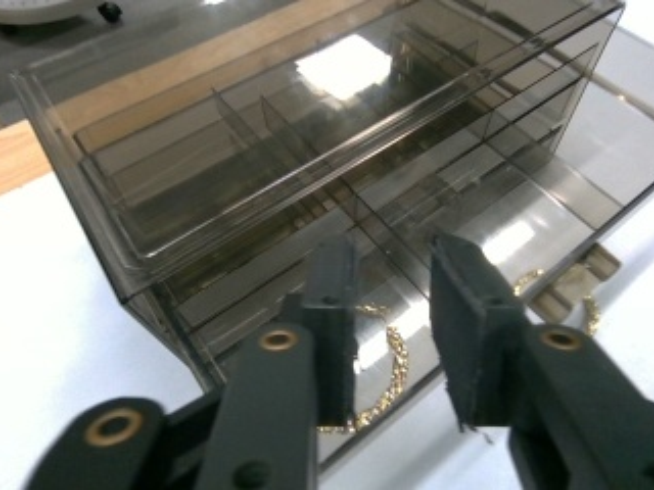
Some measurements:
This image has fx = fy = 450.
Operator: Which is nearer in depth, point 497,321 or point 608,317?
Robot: Point 497,321 is closer.
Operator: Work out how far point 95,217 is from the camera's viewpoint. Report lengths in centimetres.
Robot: About 14.1 cm from the camera.
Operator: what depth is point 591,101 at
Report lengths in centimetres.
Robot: Close to 22.2 cm.
